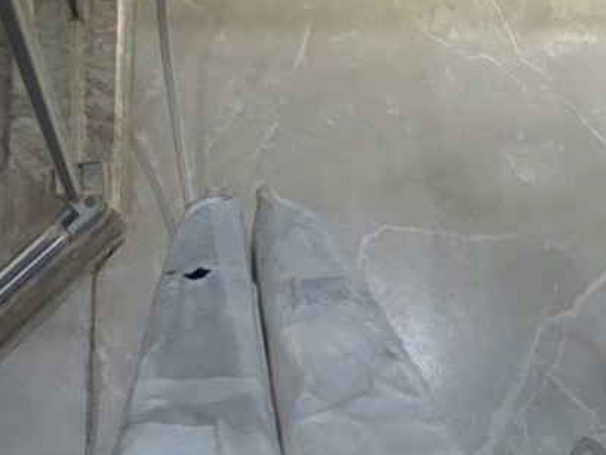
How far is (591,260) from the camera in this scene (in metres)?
0.571

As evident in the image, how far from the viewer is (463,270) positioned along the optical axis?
0.563 metres

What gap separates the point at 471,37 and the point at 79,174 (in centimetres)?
25.2

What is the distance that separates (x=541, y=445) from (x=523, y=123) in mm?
186

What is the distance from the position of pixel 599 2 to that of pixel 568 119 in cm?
7.9

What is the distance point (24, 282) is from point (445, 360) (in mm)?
236

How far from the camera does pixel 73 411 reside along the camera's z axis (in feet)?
1.683

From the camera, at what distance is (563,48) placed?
0.606m

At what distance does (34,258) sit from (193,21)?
18.4cm

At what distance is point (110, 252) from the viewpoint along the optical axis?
1.776 feet

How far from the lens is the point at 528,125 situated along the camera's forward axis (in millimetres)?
591

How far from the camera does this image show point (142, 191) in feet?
1.827

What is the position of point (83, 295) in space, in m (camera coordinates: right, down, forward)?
(-0.127, 0.039, 0.533)

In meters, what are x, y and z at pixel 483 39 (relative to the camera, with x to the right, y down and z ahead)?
(0.104, -0.112, 0.604)

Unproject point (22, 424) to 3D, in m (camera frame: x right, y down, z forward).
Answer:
(-0.155, 0.108, 0.506)

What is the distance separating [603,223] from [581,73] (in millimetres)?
92

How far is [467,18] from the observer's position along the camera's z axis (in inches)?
23.92

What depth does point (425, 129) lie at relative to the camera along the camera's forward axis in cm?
58.5
